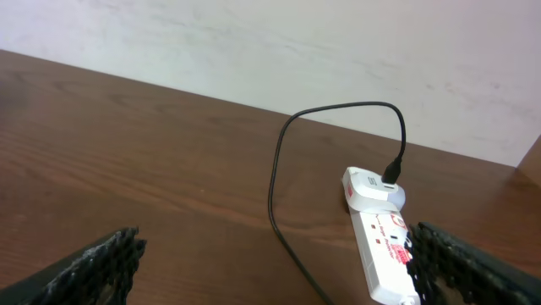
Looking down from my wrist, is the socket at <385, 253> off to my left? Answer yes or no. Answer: No.
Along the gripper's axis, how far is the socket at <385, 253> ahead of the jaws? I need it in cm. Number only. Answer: 15
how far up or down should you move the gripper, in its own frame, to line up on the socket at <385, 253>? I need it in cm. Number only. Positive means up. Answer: -15
